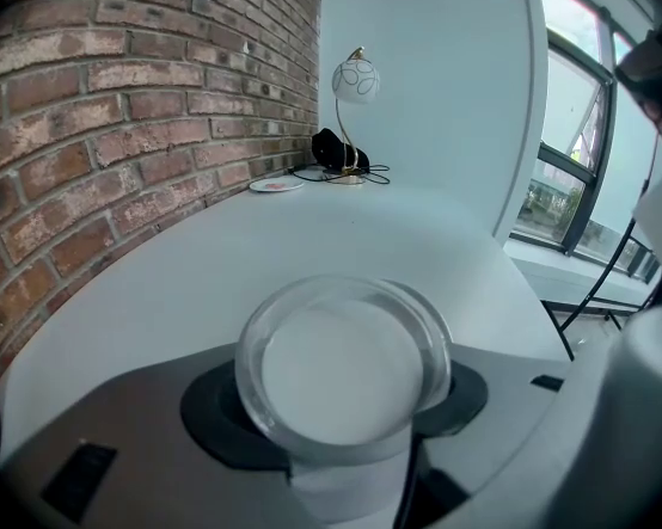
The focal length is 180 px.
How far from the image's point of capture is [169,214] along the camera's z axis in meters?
0.27

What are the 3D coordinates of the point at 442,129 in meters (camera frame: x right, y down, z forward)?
(0.527, -0.629, 0.628)

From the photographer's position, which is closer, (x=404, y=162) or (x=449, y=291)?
(x=449, y=291)

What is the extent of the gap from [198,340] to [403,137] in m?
0.99

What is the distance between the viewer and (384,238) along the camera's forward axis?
25.8 cm

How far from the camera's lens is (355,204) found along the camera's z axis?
37.3cm

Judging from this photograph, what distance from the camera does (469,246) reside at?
246 millimetres

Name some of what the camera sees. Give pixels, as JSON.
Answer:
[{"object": "globe lamp", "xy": [356, 80]}]

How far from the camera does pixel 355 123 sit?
71.2 cm

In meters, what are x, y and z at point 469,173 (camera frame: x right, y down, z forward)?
(0.701, -0.450, 0.706)

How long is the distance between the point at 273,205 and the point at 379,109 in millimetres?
751

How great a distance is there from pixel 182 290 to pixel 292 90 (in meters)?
0.75

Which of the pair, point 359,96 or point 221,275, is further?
point 359,96

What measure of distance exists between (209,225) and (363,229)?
26.9 cm

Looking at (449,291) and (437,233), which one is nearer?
(449,291)

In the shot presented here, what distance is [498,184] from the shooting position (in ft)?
2.23

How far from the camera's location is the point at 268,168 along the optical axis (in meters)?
0.53

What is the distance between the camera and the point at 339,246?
23.7 centimetres
